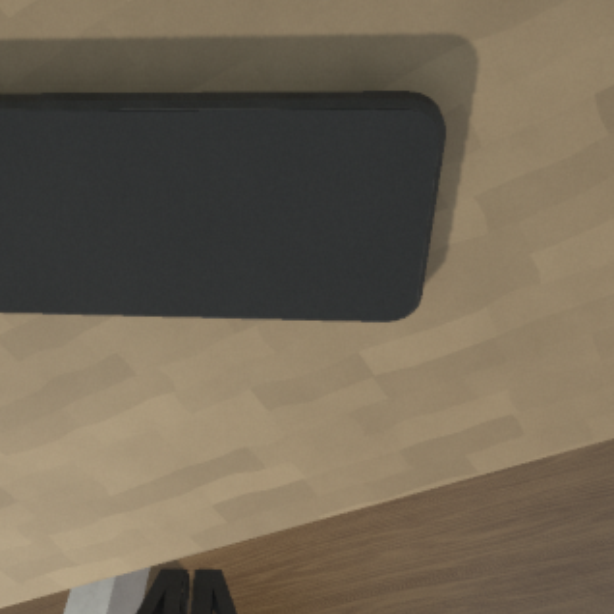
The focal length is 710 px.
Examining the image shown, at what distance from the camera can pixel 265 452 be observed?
27.3 centimetres

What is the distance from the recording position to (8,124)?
179mm

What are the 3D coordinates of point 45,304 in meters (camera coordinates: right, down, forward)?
(-0.083, -0.001, 0.217)

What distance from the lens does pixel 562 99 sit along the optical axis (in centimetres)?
18.3

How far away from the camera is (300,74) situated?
179 millimetres

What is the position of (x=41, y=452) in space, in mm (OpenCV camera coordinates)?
(-108, 59, 278)

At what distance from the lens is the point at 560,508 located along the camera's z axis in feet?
5.087

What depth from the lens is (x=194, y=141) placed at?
0.182 m

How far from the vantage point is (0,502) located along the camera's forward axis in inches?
11.83

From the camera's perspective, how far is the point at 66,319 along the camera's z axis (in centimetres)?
23.2

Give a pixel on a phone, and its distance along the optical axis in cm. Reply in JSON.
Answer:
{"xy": [178, 201], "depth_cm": 19.3}
